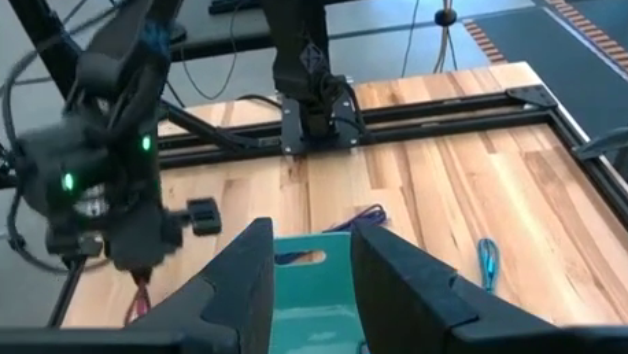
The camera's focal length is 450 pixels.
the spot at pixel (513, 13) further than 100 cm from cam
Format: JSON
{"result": true}
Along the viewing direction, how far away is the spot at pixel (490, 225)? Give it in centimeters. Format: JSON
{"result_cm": 60.9}
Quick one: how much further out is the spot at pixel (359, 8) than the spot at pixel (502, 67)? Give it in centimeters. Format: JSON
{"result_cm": 216.1}
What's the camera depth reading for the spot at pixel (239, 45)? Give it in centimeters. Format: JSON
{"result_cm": 99.3}
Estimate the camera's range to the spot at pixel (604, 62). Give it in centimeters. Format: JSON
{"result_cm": 229.3}
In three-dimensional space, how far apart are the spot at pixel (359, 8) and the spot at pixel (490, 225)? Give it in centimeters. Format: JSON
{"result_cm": 269.7}
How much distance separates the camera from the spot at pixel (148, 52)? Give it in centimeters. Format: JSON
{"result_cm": 36.9}
